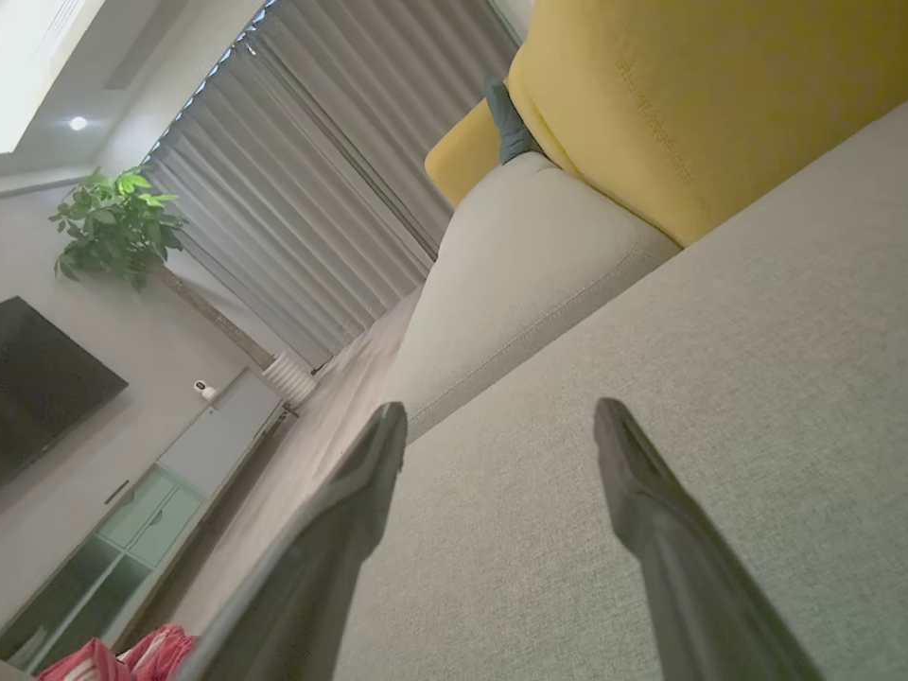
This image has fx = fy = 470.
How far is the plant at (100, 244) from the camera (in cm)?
305.1
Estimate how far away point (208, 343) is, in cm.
343.9
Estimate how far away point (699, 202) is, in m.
0.533
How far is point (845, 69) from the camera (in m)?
0.439
